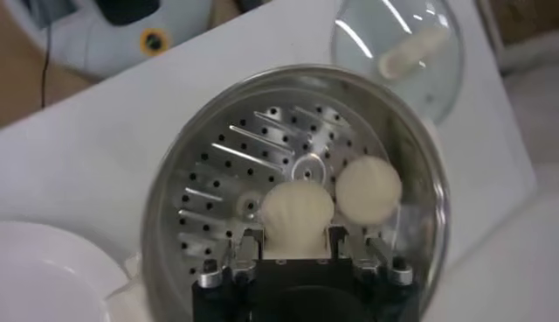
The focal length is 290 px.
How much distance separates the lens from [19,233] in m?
0.359

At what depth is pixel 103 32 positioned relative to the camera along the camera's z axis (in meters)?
0.818

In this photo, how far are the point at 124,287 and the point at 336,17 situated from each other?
490 mm

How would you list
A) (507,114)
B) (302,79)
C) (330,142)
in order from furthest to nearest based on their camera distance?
(507,114) → (330,142) → (302,79)

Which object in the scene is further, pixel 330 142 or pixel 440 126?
pixel 440 126

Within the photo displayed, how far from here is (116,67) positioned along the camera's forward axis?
0.834 metres

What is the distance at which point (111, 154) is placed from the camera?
1.298 ft

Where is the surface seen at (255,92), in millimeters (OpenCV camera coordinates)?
(-27, -78, 303)

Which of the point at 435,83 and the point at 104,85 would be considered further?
the point at 435,83

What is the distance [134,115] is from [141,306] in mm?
268

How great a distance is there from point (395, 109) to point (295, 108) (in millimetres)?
103

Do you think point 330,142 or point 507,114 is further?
point 507,114

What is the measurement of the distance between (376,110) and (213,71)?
0.821 feet

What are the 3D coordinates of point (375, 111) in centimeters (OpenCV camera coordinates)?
(10.3, -6.1, 31.8)

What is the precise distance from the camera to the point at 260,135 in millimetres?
309

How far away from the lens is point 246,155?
0.305 meters

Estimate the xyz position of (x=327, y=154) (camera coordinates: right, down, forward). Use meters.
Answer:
(0.053, -0.014, 0.334)

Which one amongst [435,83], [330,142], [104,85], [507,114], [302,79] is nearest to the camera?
[302,79]

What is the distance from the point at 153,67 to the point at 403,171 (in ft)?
1.196

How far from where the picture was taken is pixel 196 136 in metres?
0.288

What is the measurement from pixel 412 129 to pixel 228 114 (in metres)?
0.188

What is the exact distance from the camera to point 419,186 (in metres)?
0.319

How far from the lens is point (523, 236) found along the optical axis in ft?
1.892
